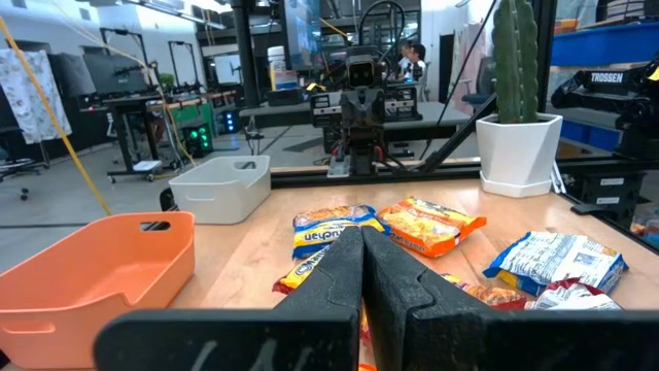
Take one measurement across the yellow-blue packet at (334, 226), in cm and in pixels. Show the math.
True size ≈ 12.6 cm
Edge pixels: (294, 238), (374, 215)
Size in the image = √((374 − 294)² + (238 − 215)²) = 83 px
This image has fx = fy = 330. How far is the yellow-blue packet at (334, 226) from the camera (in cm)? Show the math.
Distance = focal length × true size / size in the image = 330 × 12.6 / 83 = 50.1 cm
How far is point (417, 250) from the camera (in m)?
0.459
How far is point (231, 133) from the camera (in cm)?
552.5
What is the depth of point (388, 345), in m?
0.075
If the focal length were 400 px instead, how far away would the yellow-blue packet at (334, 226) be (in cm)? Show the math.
Distance = focal length × true size / size in the image = 400 × 12.6 / 83 = 60.7 cm
